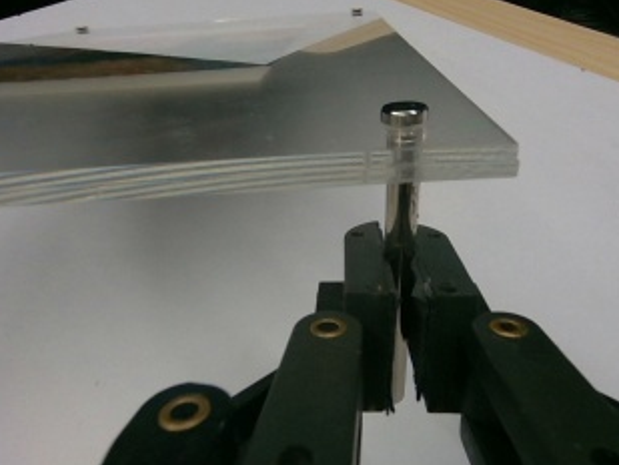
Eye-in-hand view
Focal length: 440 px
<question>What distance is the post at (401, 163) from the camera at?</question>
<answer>7.6 cm from the camera.</answer>
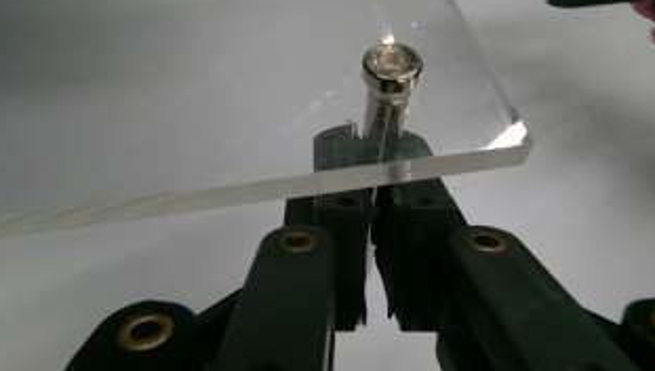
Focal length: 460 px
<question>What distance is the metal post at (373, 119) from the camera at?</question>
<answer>9.1 cm from the camera.</answer>
